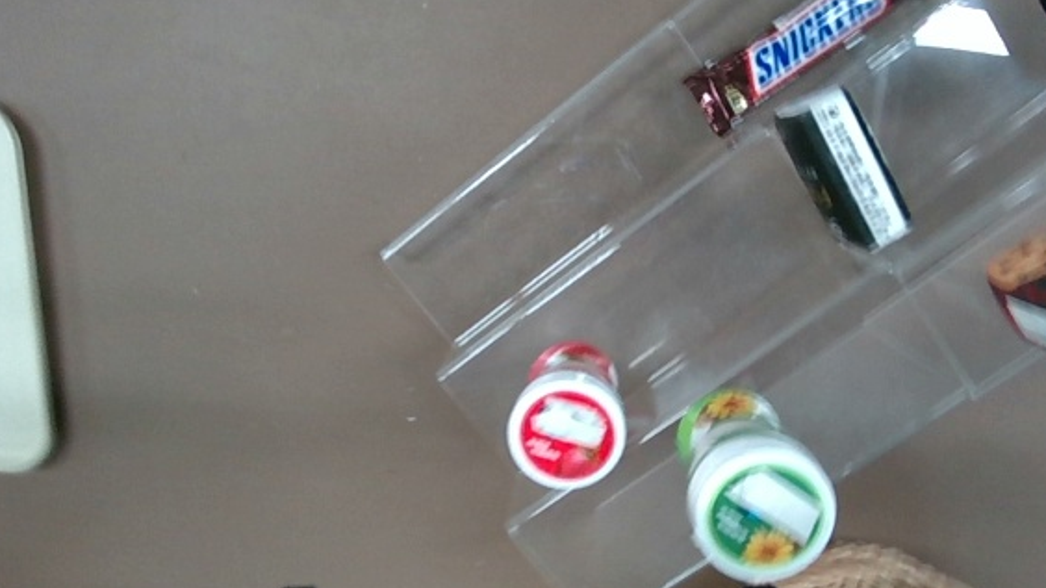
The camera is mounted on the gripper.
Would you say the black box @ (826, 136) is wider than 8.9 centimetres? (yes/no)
no
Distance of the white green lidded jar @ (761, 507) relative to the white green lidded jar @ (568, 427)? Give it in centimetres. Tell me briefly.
Somewhere around 9.8 centimetres.
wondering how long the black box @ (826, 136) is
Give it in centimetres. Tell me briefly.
I make the black box @ (826, 136) about 7.7 centimetres.
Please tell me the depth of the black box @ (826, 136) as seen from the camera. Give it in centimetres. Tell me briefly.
Close to 32.4 centimetres.
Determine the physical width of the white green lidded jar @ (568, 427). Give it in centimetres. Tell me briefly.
I'd put it at 5.2 centimetres.
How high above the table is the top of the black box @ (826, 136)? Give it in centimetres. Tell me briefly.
Its top is 14.4 centimetres up.
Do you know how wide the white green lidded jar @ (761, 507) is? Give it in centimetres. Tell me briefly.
Close to 5.3 centimetres.
